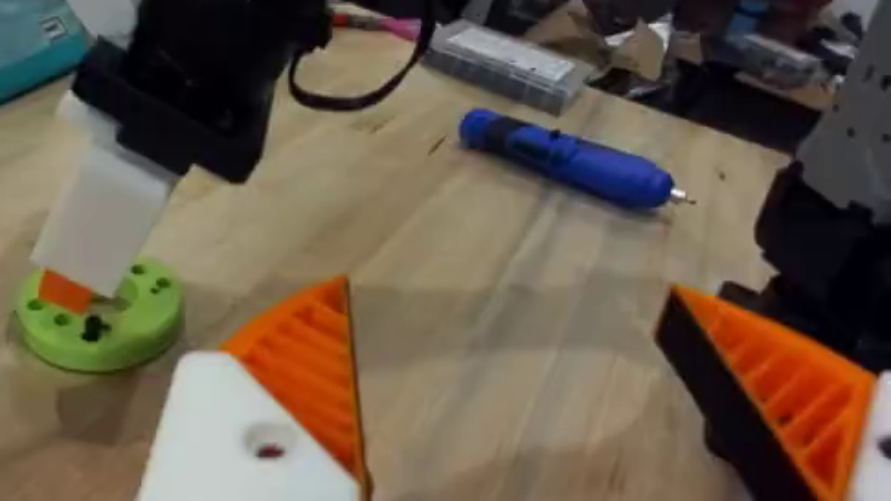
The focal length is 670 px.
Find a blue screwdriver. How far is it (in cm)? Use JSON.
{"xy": [605, 171], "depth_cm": 60.8}
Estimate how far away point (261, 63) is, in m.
0.238
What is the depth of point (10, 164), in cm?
49.8
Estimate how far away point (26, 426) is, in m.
0.324
